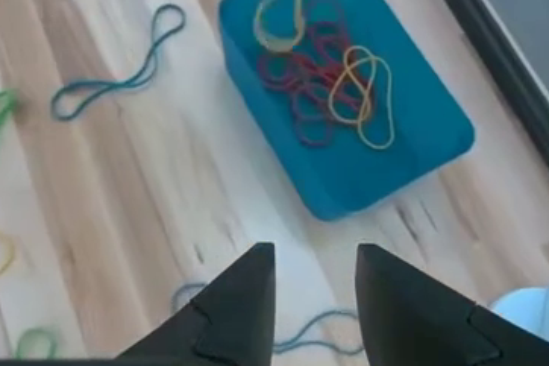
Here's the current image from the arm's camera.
How much lateral travel brings the tool tip in line with the teal bin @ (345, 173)? Answer in a sentence. Centering the tool tip on the teal bin calls for a sideways translation of 5.0cm right.
how far till the fingertips are even with the teal bin
Answer in a sentence. In the pointing direction, the distance still to close between the jaws and the teal bin is 28.0cm.
